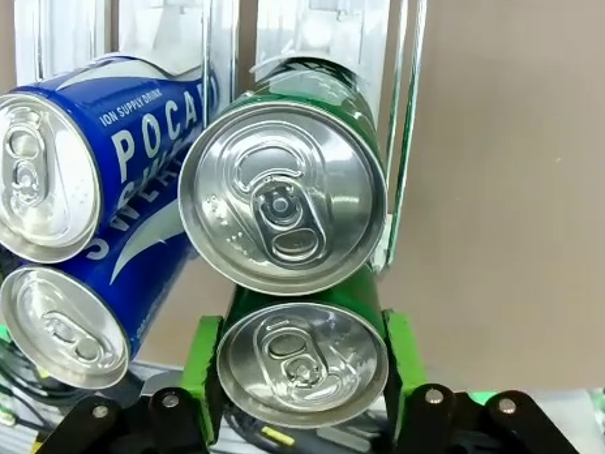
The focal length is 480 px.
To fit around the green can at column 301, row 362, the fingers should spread 4.5 centimeters.
